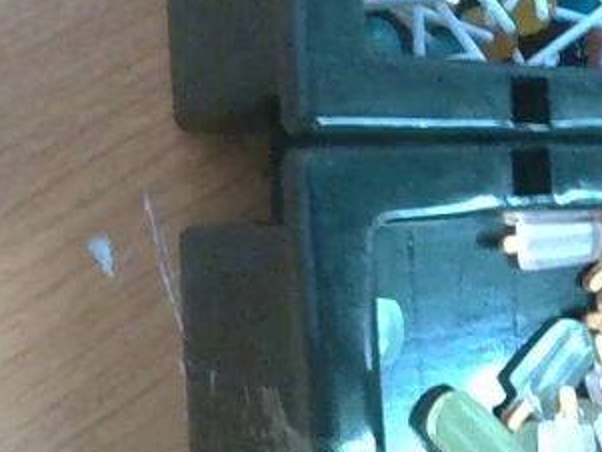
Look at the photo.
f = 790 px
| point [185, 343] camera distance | 16.3 cm. |
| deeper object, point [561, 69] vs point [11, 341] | Point [11, 341]. |
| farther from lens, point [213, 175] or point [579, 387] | Point [579, 387]. |
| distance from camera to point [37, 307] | 15.2 cm. |
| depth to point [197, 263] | 14.9 cm. |
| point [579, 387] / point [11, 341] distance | 14.4 cm. |
